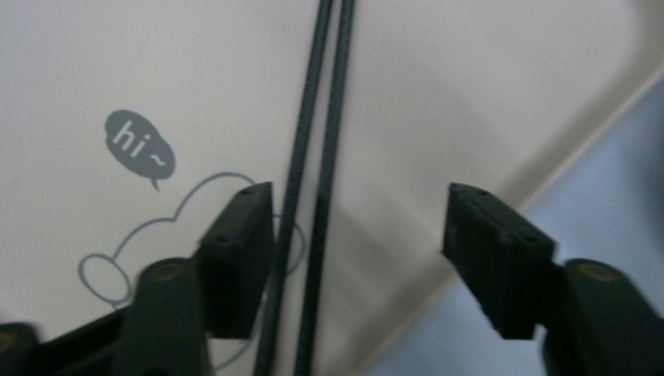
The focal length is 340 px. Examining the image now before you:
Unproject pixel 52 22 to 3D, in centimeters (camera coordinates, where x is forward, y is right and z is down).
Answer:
(12.9, -10.6, -6.3)

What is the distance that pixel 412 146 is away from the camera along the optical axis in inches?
4.89

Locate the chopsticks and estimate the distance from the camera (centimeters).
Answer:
[331, 149], 12.4 centimeters

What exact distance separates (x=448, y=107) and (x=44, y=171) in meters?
0.153

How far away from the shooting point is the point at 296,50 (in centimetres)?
12.7

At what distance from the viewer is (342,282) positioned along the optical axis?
12.2 centimetres

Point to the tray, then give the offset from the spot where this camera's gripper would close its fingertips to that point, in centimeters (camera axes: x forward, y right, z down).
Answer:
(118, 63), offset (1.6, -9.0, -5.4)

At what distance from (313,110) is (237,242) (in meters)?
0.071

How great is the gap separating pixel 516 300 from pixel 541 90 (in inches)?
3.53

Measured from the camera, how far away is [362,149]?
0.125m

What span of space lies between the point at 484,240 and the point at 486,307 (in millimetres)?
15

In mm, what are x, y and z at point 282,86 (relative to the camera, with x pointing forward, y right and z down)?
(126, -18, -37)

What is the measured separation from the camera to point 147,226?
12.6 cm

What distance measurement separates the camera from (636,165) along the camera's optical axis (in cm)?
12.6

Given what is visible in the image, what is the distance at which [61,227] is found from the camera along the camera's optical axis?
0.127 meters

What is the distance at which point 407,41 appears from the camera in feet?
0.413
